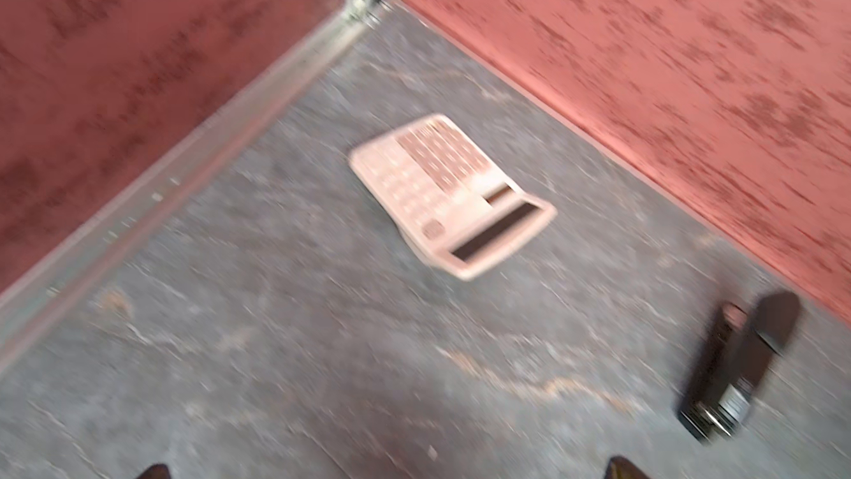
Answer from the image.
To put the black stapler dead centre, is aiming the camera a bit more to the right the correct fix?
yes

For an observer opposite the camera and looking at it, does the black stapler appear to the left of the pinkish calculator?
yes

